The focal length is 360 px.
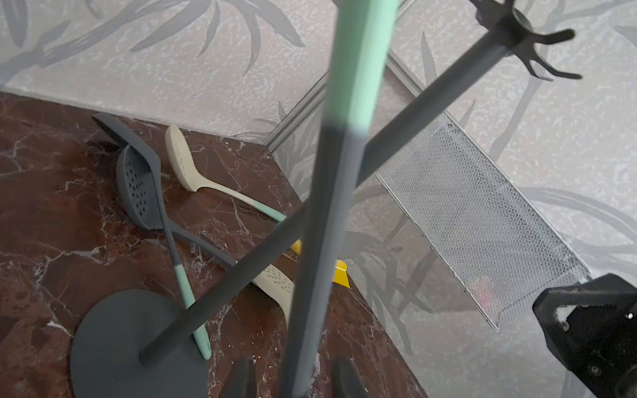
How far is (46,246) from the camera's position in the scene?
339mm

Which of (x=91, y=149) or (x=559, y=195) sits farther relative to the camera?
(x=559, y=195)

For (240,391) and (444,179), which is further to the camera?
(444,179)

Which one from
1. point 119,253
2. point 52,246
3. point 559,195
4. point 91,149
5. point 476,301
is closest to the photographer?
point 52,246

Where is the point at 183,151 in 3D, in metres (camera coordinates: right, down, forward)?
(-0.224, -0.075, 0.577)

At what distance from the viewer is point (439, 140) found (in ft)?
2.608

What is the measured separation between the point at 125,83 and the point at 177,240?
0.259 m

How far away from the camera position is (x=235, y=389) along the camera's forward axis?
81mm

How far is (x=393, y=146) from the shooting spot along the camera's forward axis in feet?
0.847

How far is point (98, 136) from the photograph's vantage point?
1.572 ft

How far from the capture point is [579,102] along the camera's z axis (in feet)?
2.336

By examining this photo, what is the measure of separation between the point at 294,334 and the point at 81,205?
0.412 meters

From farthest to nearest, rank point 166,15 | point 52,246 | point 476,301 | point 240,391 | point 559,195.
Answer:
point 559,195, point 476,301, point 166,15, point 52,246, point 240,391

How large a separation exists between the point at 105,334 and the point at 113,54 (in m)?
0.364

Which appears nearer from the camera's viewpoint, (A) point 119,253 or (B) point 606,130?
(A) point 119,253

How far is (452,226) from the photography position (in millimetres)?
790

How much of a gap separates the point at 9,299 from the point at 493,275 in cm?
75.9

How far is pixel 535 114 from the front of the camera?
29.19 inches

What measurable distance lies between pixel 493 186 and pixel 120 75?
71.5 cm

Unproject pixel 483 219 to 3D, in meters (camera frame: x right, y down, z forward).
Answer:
(0.337, 0.035, 0.765)

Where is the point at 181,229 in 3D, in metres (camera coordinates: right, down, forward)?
(-0.188, 0.038, 0.485)

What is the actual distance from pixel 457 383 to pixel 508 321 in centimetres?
17.2

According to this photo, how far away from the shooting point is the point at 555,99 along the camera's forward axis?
728mm
